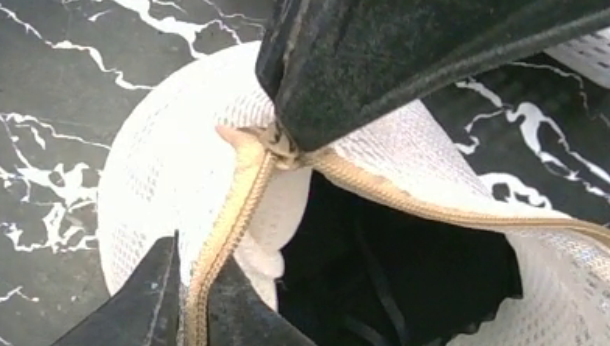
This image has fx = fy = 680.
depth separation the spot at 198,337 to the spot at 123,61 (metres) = 0.222
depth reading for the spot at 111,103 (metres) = 0.325
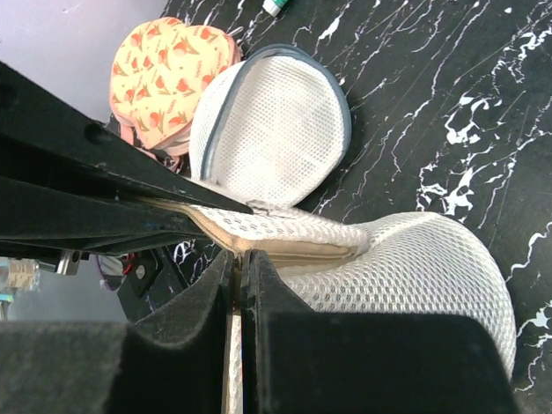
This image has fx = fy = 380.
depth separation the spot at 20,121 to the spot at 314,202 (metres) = 0.260
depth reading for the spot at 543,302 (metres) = 0.254
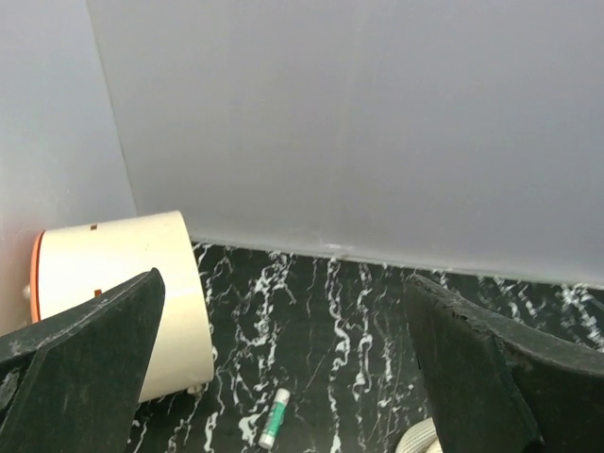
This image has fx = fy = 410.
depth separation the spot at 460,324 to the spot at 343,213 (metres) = 0.687
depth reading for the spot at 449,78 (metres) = 0.610
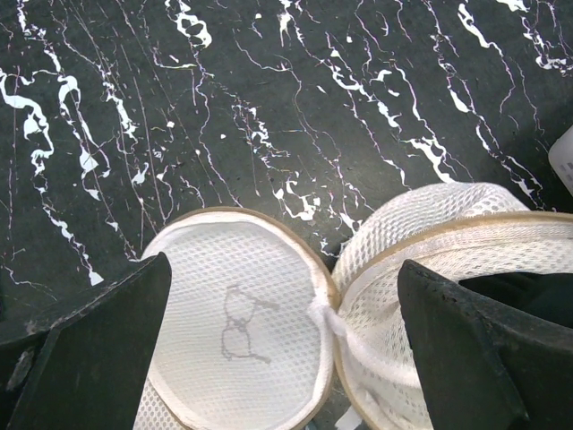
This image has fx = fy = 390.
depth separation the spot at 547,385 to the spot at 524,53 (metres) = 0.319
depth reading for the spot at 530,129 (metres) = 0.369
